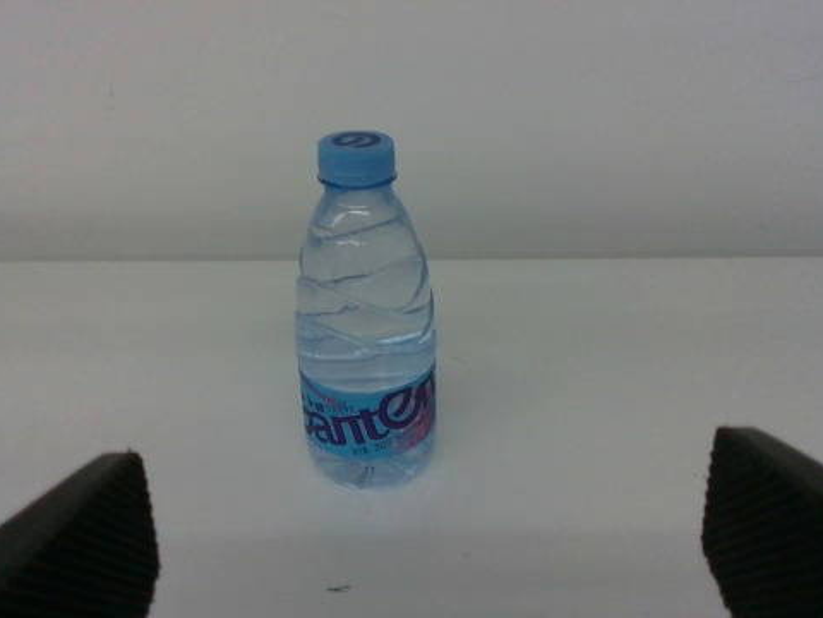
(1) In gripper-forward terms, how far away is the bottle located at <366, 335> from the tips?
(A) 19 cm
(B) 56 cm
(C) 33 cm
(D) 11 cm
Solution: (A) 19 cm
(2) how far left or right do the fingers have to go to be in line with the bottle located at <366, 335>
(A) 2 cm to the left
(B) 2 cm to the right
Solution: (A) 2 cm to the left
